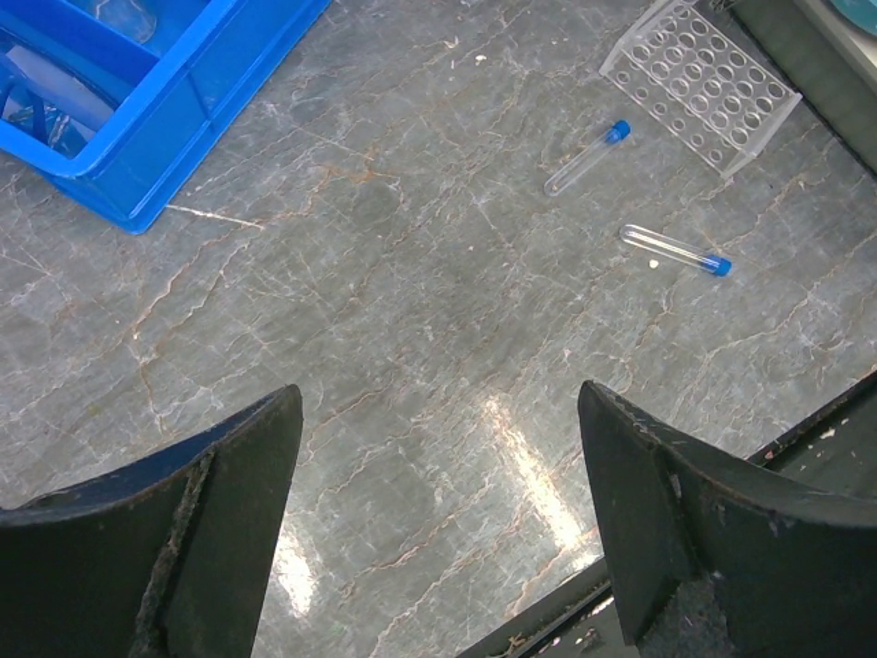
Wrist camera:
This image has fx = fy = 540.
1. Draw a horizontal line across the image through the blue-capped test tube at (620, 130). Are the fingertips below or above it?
below
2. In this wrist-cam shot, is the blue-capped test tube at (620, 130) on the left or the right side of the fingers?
right
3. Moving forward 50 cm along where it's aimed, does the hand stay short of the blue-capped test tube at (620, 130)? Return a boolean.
false
